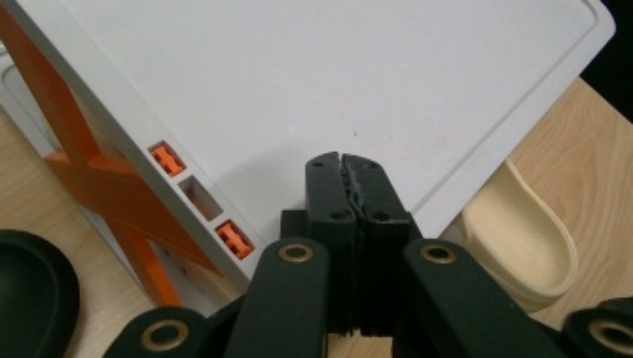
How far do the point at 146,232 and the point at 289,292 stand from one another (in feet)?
0.341

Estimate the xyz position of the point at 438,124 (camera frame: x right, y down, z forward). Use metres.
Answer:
(0.042, -0.019, 0.145)

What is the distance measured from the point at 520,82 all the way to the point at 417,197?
0.081m

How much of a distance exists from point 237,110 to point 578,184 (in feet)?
1.367

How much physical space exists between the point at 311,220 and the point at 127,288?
206 mm

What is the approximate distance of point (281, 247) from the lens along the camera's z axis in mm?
74

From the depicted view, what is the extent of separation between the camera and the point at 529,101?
165 mm

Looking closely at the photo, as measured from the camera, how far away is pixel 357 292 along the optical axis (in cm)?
8.3

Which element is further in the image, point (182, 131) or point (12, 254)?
point (12, 254)

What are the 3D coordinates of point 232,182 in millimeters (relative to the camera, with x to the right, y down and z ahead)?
(-22, 1, 108)

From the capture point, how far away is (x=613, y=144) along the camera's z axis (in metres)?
0.474

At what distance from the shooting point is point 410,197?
0.412ft

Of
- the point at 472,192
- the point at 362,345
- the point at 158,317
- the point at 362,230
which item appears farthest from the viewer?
the point at 362,345

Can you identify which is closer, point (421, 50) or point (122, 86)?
point (122, 86)

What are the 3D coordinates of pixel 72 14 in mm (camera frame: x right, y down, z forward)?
(-70, -47, 115)

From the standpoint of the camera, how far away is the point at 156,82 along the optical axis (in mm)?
115

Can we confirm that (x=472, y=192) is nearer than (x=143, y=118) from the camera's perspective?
No

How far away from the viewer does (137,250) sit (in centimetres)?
18.6

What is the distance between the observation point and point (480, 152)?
0.467 feet

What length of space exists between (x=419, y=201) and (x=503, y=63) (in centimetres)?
8.6

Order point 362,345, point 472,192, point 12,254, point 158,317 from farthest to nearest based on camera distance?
1. point 362,345
2. point 12,254
3. point 472,192
4. point 158,317

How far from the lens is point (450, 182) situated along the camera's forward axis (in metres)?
0.132

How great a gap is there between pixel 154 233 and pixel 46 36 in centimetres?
6.8
